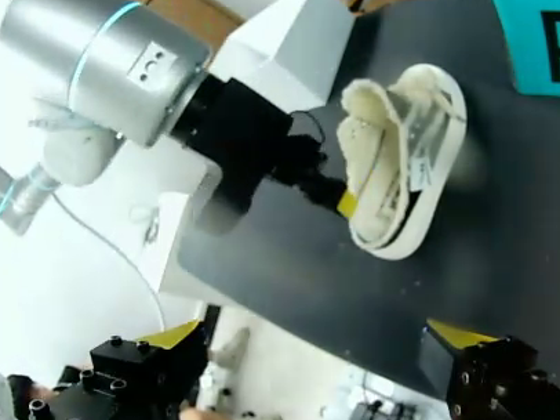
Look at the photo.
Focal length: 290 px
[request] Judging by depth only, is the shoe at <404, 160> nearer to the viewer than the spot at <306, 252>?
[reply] yep
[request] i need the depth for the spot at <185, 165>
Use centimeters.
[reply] 157.2 cm
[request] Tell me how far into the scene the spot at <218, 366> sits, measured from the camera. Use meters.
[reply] 1.590 m
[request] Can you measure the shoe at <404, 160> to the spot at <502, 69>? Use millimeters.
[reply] 232 mm
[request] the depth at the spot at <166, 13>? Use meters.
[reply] 1.260 m
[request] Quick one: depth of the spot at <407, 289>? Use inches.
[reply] 11.4 in
